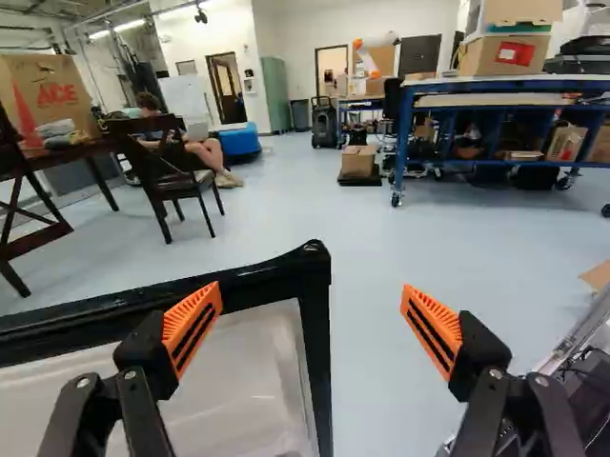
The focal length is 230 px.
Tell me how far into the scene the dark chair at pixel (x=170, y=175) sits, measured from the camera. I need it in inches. ~67.5 in
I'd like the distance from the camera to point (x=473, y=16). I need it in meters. ~1.550 m
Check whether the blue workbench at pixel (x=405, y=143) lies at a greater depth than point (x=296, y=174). No
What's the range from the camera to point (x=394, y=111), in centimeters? ~354.2 cm
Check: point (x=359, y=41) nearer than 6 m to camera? Yes
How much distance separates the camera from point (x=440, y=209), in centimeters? ~208.1 cm
